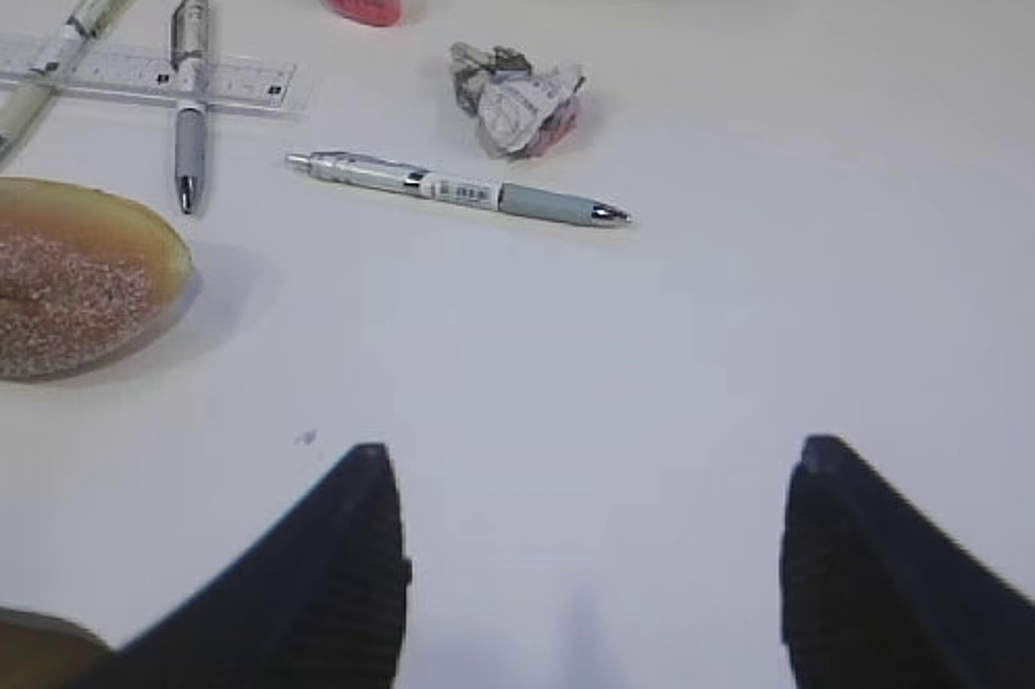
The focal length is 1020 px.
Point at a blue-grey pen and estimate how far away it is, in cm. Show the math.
Location: (332, 167)
Endpoints: (288, 157), (628, 220)
Apparent size = sqrt((628 - 288)^2 + (220 - 157)^2) = 346 px
Physical size: about 14.8 cm
Distance from the camera = focal length * physical size / apparent size = 1020 * 14.8 / 346 = 43.6 cm
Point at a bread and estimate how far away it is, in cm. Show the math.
Location: (48, 273)
Endpoints: (59, 184), (59, 371)
Apparent size = 371 - 184 = 187 px
Physical size: about 6.5 cm
Distance from the camera = focal length * physical size / apparent size = 1020 * 6.5 / 187 = 35.5 cm
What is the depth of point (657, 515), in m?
0.350
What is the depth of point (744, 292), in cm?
41.1
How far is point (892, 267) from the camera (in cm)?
42.2
